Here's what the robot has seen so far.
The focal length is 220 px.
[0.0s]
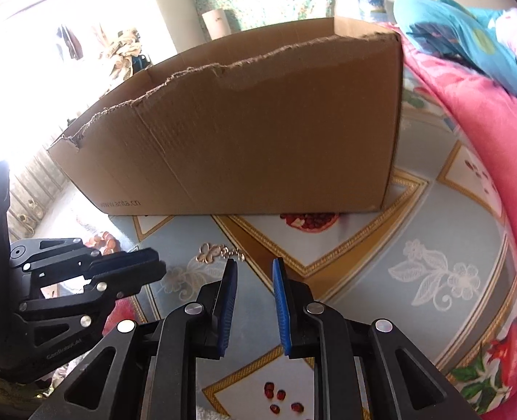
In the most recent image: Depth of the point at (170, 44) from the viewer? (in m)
About 1.335 metres.

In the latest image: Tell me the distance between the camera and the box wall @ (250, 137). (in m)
About 0.111 metres.

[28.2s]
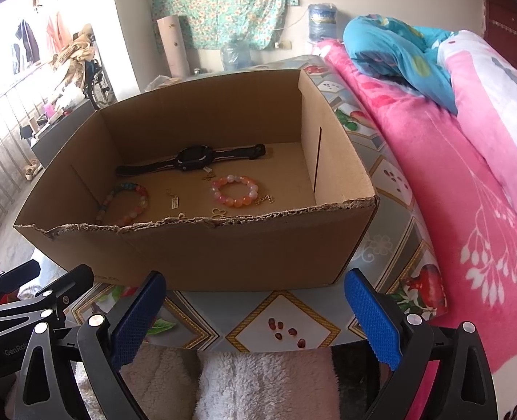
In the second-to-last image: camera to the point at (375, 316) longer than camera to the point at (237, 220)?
No.

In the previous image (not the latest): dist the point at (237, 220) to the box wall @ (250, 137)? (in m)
About 0.076 metres.

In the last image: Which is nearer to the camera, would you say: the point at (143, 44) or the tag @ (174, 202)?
The tag @ (174, 202).

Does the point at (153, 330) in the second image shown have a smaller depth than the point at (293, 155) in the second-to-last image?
No.

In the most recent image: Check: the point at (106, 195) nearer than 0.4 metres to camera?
Yes.

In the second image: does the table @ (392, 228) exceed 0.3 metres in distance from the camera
No.

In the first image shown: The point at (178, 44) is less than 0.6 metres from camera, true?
No.

